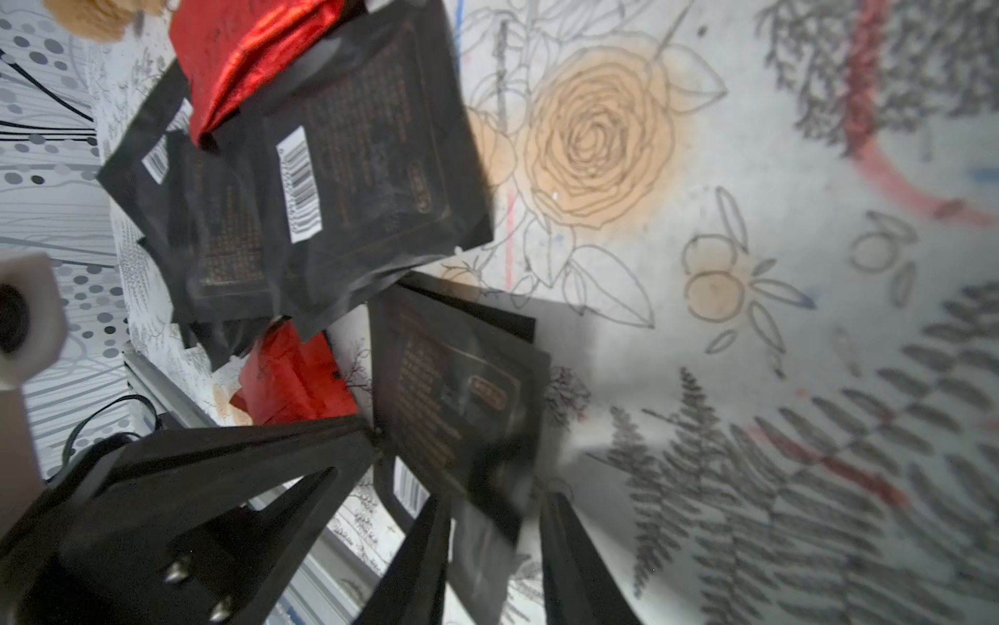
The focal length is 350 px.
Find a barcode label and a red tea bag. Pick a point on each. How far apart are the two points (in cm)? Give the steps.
Barcode label: pixel (293, 148), depth ~ 12.6 cm
Red tea bag: pixel (293, 383), depth ~ 15.9 cm
Gap in the image plane ~ 8.7 cm
Depth gap = 15.9 - 12.6 = 3.3 cm
Total distance = sqrt(gap in the image plane**2 + depth gap**2) = sqrt(8.7**2 + 3.3**2) = 9.3 cm
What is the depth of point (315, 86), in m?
0.124
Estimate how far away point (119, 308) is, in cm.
50.3
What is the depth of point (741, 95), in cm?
6.7
